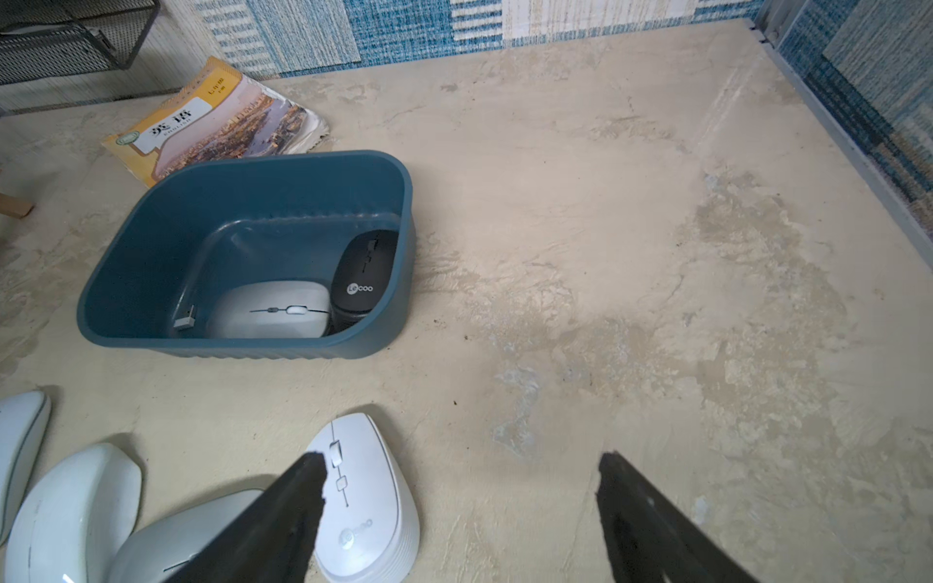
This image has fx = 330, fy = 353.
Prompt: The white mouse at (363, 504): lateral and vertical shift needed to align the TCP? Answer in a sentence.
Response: Move the gripper 5.9 centimetres to the left and 10.6 centimetres down.

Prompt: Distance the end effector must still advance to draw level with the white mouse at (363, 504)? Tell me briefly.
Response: Still 5.8 centimetres.

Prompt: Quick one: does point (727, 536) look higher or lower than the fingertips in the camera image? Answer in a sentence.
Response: In the camera image, point (727, 536) appears lower than the fingertips.

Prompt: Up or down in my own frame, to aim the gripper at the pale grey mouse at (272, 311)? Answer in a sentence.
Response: In the tool frame, pointing straight at the pale grey mouse at (272, 311) requires the gripper to move down.

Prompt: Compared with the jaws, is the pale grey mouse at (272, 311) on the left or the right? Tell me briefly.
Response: Left, I think.

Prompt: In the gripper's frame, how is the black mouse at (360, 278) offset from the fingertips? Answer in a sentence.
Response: Measured from the fingertips in the gripper's own frame, the black mouse at (360, 278) lies 8.3 centimetres to the left, 2.3 centimetres down and 17.6 centimetres forward.

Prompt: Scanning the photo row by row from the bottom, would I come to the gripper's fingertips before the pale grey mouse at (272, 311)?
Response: Yes.

